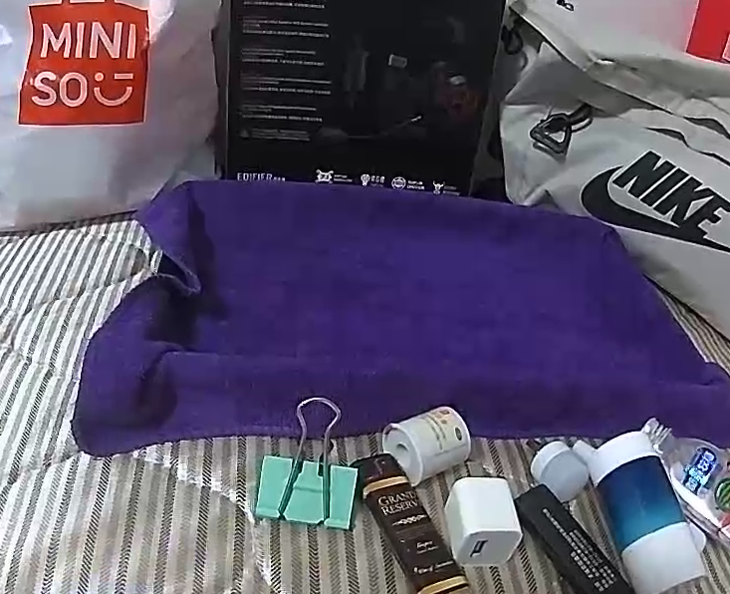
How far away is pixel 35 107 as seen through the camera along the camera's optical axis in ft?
1.185

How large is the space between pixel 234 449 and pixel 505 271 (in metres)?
0.255

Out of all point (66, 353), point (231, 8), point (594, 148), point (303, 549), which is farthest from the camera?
point (594, 148)

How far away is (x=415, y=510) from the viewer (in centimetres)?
25.0

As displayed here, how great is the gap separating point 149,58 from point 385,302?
0.223 metres

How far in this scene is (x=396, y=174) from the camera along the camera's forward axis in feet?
1.694

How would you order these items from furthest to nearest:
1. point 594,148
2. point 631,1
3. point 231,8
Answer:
point 631,1, point 594,148, point 231,8

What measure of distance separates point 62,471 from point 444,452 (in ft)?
0.580

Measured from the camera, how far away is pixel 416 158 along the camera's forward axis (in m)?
0.511

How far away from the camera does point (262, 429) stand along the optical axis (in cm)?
28.2

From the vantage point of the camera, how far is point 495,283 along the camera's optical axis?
432 millimetres

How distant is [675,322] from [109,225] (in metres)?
0.415

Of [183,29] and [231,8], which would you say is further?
[231,8]

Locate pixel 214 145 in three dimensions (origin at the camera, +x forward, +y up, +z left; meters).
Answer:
(0.484, 0.128, 0.118)

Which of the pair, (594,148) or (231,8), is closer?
(231,8)

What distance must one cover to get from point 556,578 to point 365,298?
208 millimetres

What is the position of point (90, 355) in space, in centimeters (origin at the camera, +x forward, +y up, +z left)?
(24.9, -2.2, 12.0)

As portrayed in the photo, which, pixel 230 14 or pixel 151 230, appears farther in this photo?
pixel 230 14

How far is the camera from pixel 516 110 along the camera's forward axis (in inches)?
20.25

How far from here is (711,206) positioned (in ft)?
1.371

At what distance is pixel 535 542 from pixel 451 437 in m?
0.063

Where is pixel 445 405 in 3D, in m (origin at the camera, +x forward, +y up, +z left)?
(0.290, -0.051, -0.039)

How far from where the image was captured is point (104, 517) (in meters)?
0.232
